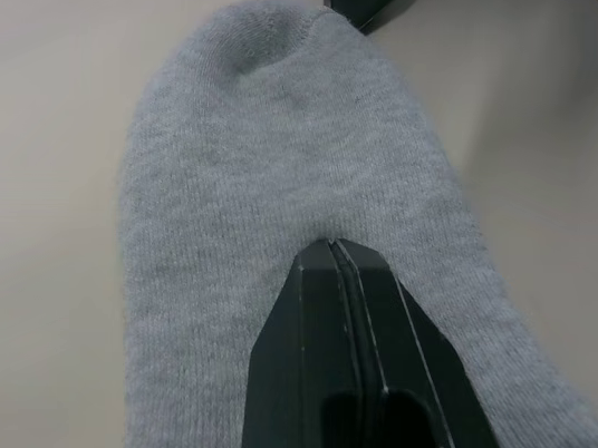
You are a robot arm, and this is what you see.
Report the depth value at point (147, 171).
The depth is 4.1 in.
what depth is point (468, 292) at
Roughly 3.5 in from the viewpoint.
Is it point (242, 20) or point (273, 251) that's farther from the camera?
Point (242, 20), I'd say.
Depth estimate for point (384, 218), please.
Approximately 3.9 in.
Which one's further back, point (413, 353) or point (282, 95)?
Point (282, 95) lies farther out.
